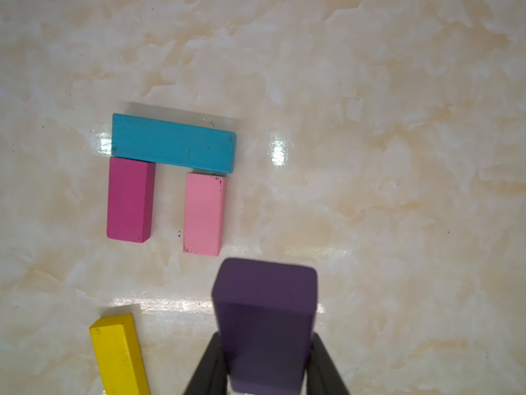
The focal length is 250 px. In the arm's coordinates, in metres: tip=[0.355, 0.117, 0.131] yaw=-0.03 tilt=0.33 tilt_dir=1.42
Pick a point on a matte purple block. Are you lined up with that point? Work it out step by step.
Matte purple block: at (278, 346)
Going straight down, the gripper lands at: (274, 352)
Offset right in the picture ~ 0.001 m
Offset up in the picture ~ 0.016 m
Picture right, in the arm's axes = (cos(yaw), sin(yaw)) = (cos(-0.03), sin(-0.03)) = (1.000, -0.030)
Picture up, in the arm's axes = (-sin(yaw), cos(yaw)) = (0.030, 1.000)
Move = offset right * picture right + offset up * picture up = 0.001 * (1.000, -0.030) + 0.016 * (0.030, 1.000) = (0.001, 0.016) m
Goal = tip + move = (0.355, 0.117) + (0.001, 0.016) = (0.356, 0.133) m
Distance to move = sqrt(0.001**2 + 0.016**2) = 0.016 m
Lined up (within 0.02 m)? 0.016 < 0.02, so yes
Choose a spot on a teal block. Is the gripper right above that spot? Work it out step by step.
Teal block: at (144, 139)
Going straight down, the gripper lands at: (274, 352)
Offset right in the picture ~ -0.093 m
Offset up in the picture ~ 0.087 m
Picture right, in the arm's axes = (cos(yaw), sin(yaw)) = (cos(-0.03), sin(-0.03)) = (1.000, -0.030)
Picture up, in the arm's axes = (-sin(yaw), cos(yaw)) = (0.030, 1.000)
Move = offset right * picture right + offset up * picture up = -0.093 * (1.000, -0.030) + 0.087 * (0.030, 1.000) = (-0.090, 0.090) m
Goal = tip + move = (0.355, 0.117) + (-0.090, 0.090) = (0.265, 0.207) m
Distance to move = sqrt((-0.090)**2 + 0.090**2) = 0.127 m
Lined up (within 0.02 m)? 0.127 >= 0.02, so no
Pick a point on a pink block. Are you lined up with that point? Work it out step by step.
Pink block: at (132, 174)
Going straight down, the gripper lands at: (274, 352)
Offset right in the picture ~ -0.104 m
Offset up in the picture ~ 0.064 m
Picture right, in the arm's axes = (cos(yaw), sin(yaw)) = (cos(-0.03), sin(-0.03)) = (1.000, -0.030)
Picture up, in the arm's axes = (-sin(yaw), cos(yaw)) = (0.030, 1.000)
Move = offset right * picture right + offset up * picture up = -0.104 * (1.000, -0.030) + 0.064 * (0.030, 1.000) = (-0.102, 0.067) m
Goal = tip + move = (0.355, 0.117) + (-0.102, 0.067) = (0.253, 0.184) m
Distance to move = sqrt((-0.102)**2 + 0.067**2) = 0.122 m
Lined up (within 0.02 m)? 0.122 >= 0.02, so no
